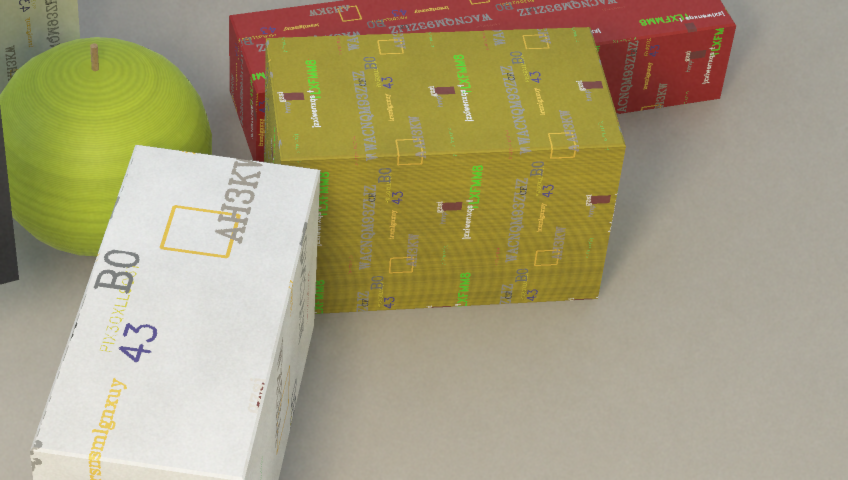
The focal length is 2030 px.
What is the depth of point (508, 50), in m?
0.708
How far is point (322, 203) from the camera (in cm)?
67.8
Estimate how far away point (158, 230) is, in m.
0.634
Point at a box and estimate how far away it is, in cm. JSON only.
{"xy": [450, 164], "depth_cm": 67.3}
